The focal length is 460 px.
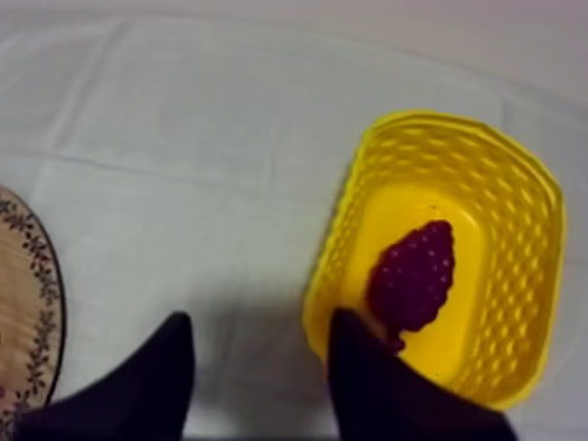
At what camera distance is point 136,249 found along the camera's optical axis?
0.381 metres

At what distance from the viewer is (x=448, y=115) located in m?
0.320

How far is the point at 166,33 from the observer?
0.461 meters

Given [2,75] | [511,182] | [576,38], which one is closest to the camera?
[511,182]

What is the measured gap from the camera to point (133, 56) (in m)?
0.447

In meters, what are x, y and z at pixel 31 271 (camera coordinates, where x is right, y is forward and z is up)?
(-0.234, 0.357, -0.046)

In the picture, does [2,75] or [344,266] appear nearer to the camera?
[344,266]

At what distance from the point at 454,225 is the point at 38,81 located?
0.460m

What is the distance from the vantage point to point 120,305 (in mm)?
363

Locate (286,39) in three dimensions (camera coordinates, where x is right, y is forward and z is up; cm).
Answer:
(-0.7, 46.6, 19.6)

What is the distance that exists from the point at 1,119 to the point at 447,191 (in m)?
0.467

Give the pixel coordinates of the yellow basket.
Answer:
(529,199)

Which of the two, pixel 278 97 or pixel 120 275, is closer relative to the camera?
pixel 120 275

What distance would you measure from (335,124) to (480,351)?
248mm

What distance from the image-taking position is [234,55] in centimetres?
45.4

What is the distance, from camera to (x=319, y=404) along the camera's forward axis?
13.70 inches

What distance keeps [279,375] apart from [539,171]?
10.36 inches

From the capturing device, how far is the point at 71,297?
361mm
